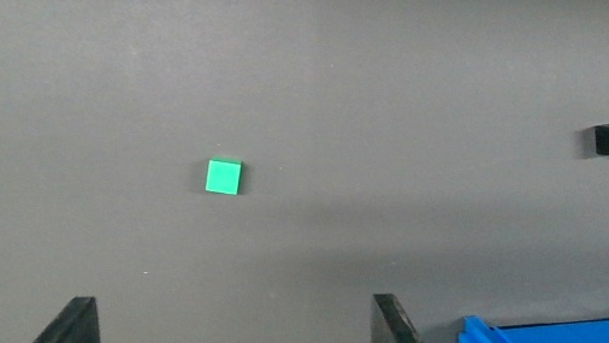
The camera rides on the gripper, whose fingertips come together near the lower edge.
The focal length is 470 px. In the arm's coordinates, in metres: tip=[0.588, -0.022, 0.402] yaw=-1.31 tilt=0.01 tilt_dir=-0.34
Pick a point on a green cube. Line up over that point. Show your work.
Green cube: pixel (223, 176)
Going straight down, the gripper lands at: (256, 175)
Offset right in the image ≈ -0.039 m
Offset up in the image ≈ 0.002 m
Image right, in the arm's axes = (cos(yaw), sin(yaw)) = (cos(-1.31), sin(-1.31)) = (0.258, -0.966)
Image up, in the arm's axes = (-sin(yaw), cos(yaw)) = (0.966, 0.258)
Move = offset right × image right + offset up × image up = -0.039 × (0.258, -0.966) + 0.002 × (0.966, 0.258) = (-0.008, 0.038) m
New position = tip + move = (0.588, -0.022) + (-0.008, 0.038) = (0.580, 0.016) m
Distance to move = √((-0.008)² + 0.038²) = 0.039 m
Already lined up (within 0.02 m)? 0.039 ≥ 0.02, so no
